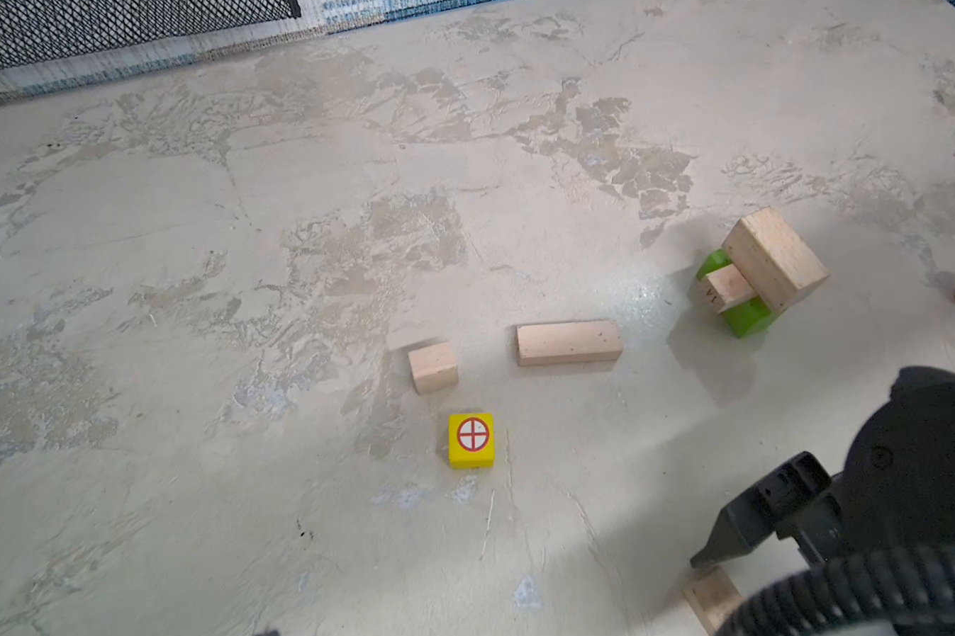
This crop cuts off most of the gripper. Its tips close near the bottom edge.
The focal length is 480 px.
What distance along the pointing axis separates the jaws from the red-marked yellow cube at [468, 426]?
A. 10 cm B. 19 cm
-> B
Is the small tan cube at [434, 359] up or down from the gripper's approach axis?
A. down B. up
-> A
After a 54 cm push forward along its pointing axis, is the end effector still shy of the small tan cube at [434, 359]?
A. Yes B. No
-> B
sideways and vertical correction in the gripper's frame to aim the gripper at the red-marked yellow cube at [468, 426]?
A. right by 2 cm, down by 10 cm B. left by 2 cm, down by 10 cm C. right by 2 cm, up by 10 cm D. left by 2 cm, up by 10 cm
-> B
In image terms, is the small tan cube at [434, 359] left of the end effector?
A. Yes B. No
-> A
